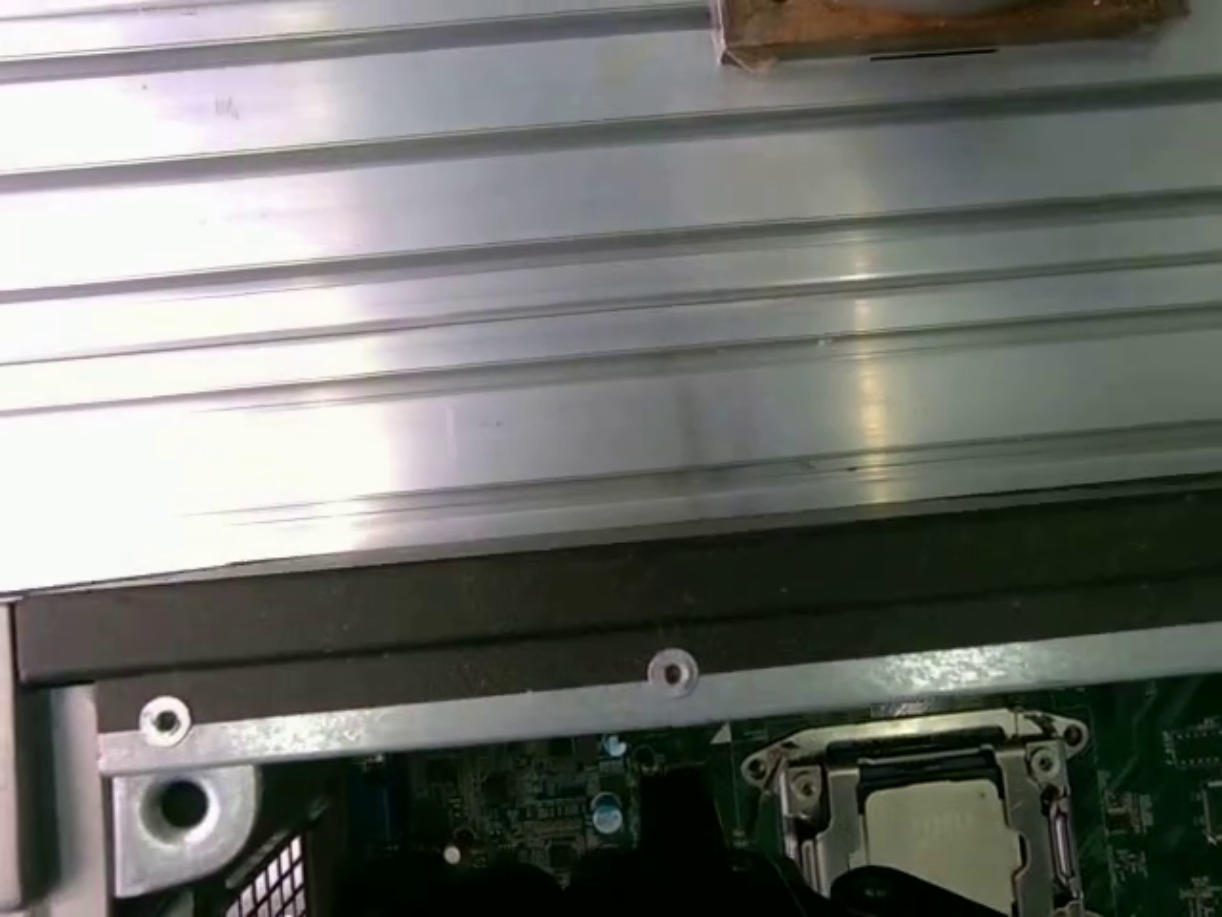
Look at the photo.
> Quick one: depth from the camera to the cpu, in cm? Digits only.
21.0
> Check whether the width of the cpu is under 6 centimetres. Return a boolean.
true
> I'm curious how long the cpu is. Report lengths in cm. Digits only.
4.7
